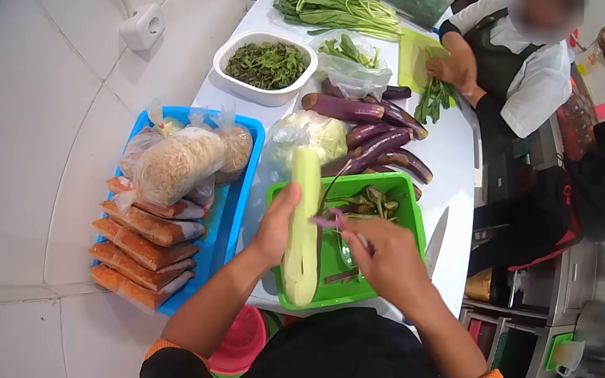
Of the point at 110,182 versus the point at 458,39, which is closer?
the point at 110,182

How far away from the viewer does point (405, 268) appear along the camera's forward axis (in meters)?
0.266

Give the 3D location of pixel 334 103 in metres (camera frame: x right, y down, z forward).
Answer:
(0.073, -0.201, 0.575)

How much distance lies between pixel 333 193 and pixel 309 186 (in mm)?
200

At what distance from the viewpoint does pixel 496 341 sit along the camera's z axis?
0.866 meters

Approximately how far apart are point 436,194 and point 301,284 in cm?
46.3

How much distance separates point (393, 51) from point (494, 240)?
1.094 m

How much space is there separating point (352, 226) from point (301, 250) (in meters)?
0.078

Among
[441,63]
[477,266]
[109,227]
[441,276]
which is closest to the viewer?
[109,227]

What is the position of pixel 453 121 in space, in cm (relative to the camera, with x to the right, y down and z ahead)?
(46.0, -22.3, 67.2)

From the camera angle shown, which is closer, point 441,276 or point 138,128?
point 138,128

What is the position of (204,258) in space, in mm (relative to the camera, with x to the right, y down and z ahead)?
(-222, 152, 529)

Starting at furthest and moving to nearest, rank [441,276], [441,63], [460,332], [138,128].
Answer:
[441,63], [441,276], [138,128], [460,332]

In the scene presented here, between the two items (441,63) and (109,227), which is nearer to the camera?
(109,227)

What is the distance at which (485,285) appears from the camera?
1.116m

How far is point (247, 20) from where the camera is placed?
755mm

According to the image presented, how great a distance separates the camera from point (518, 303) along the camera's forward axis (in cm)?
93.0

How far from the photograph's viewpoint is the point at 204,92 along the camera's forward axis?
65.2cm

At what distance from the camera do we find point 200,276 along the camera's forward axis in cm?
51.5

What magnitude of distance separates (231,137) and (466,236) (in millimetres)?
614

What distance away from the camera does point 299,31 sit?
72.6 centimetres

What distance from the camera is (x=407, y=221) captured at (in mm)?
490

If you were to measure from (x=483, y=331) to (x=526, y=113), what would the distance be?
129.4 cm
